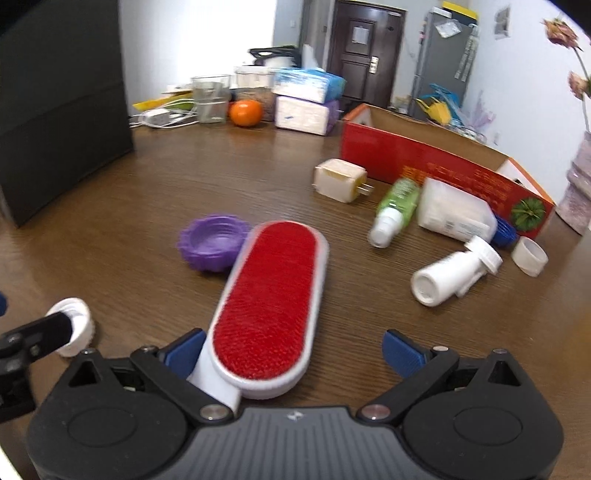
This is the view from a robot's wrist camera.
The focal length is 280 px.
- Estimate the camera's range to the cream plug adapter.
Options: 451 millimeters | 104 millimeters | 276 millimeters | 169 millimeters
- 276 millimeters
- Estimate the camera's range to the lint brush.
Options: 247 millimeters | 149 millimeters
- 149 millimeters
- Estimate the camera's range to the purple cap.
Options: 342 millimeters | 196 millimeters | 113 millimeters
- 196 millimeters
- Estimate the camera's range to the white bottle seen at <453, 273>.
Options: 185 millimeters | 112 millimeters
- 185 millimeters
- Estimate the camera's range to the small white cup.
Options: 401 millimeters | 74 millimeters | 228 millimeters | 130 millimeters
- 228 millimeters
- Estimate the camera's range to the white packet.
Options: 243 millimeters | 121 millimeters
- 243 millimeters
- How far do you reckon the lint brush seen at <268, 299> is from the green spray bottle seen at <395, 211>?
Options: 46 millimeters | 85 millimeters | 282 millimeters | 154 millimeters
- 154 millimeters
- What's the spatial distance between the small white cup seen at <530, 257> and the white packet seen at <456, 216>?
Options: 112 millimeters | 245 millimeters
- 112 millimeters
